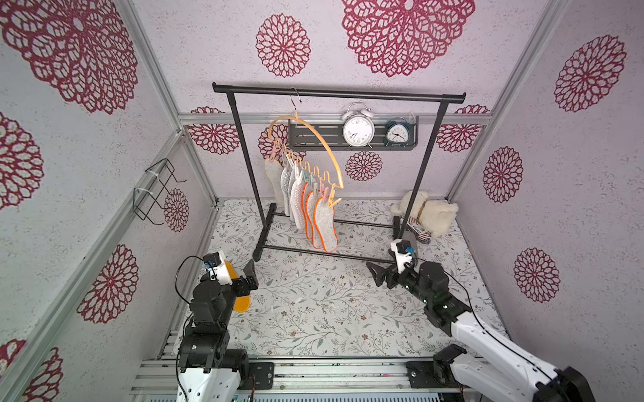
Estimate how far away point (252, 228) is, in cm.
112.7
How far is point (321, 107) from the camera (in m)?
0.932
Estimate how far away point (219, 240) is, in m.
1.083
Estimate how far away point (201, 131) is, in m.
0.996
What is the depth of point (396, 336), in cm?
83.2
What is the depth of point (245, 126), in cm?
98.4
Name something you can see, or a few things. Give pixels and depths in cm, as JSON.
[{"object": "dark green alarm clock", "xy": [397, 133], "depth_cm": 91.7}, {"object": "white alarm clock", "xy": [358, 130], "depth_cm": 88.7}]
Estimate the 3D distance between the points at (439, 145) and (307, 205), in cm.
68.0
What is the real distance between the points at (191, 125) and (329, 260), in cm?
76.9
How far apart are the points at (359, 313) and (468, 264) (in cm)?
50.1
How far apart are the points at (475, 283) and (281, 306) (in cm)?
74.2
